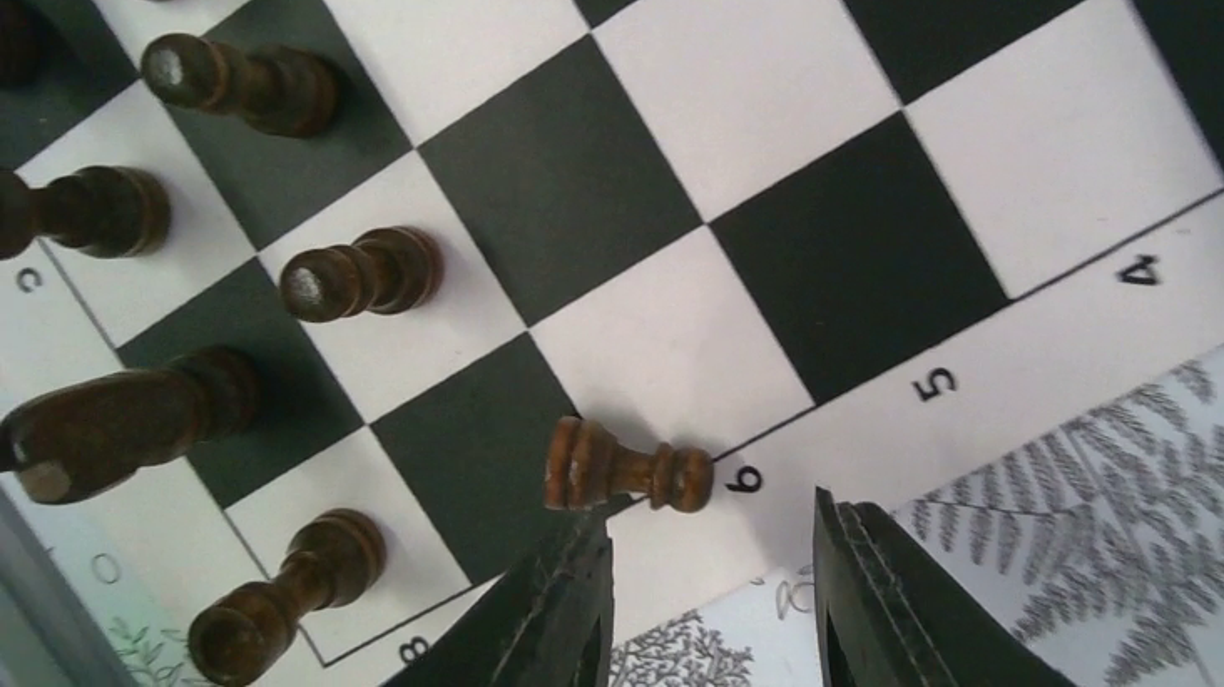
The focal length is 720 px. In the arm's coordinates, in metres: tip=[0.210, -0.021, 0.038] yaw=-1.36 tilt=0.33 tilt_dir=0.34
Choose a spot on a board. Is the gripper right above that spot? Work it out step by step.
Board: at (863, 161)
Where the gripper would land: (737, 462)
Gap right in the picture ≈ 0.021 m
Gap up in the picture ≈ 0.053 m
Picture right, in the arm's axes = (cos(yaw), sin(yaw)) = (cos(-1.36), sin(-1.36)) = (0.209, -0.978)
Picture up, in the arm's axes = (-sin(yaw), cos(yaw)) = (0.978, 0.209)
Move = gap right × picture right + gap up × picture up = 0.021 × (0.209, -0.978) + 0.053 × (0.978, 0.209) = (0.056, -0.009) m
New position = tip + move = (0.210, -0.021) + (0.056, -0.009) = (0.266, -0.030) m
Length of the move = √(0.056² + (-0.009)²) = 0.057 m
Lined up (within 0.02 m)? 0.057 ≥ 0.02, so no
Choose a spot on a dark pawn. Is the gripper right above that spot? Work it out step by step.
Dark pawn: at (273, 86)
Where the gripper would land: (737, 462)
Gap right in the picture ≈ -0.073 m
Gap up in the picture ≈ 0.066 m
Picture right, in the arm's axes = (cos(yaw), sin(yaw)) = (cos(-1.36), sin(-1.36)) = (0.209, -0.978)
Picture up, in the arm's axes = (-sin(yaw), cos(yaw)) = (0.978, 0.209)
Move = gap right × picture right + gap up × picture up = -0.073 × (0.209, -0.978) + 0.066 × (0.978, 0.209) = (0.049, 0.085) m
New position = tip + move = (0.210, -0.021) + (0.049, 0.085) = (0.259, 0.064) m
Length of the move = √(0.049² + 0.085²) = 0.098 m
Lined up (within 0.02 m)? 0.098 ≥ 0.02, so no
